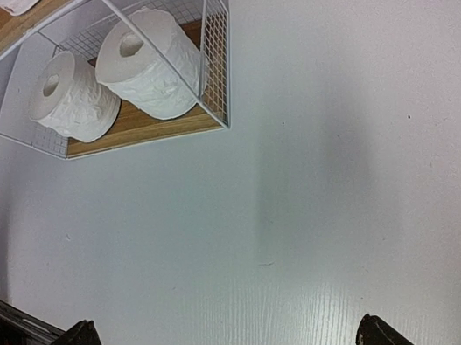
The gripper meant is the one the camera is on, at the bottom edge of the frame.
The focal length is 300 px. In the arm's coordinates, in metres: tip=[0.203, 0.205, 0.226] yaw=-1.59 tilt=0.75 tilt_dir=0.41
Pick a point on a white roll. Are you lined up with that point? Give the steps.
White roll: pixel (70, 103)
Where the gripper would land, going straight down: (305, 277)
Gap right in the picture ≈ -0.268 m
Gap up in the picture ≈ 0.217 m
Picture right, in the arm's axes = (cos(yaw), sin(yaw)) = (cos(-1.59), sin(-1.59)) = (-0.019, -1.000)
Picture up, in the arm's axes = (-sin(yaw), cos(yaw)) = (1.000, -0.019)
Move = gap right × picture right + gap up × picture up = -0.268 × (-0.019, -1.000) + 0.217 × (1.000, -0.019) = (0.222, 0.264) m
Goal = tip + move = (0.203, 0.205) + (0.222, 0.264) = (0.425, 0.469) m
Distance to move = √(0.222² + 0.264²) = 0.345 m
Lined up (within 0.02 m)? 0.345 ≥ 0.02, so no
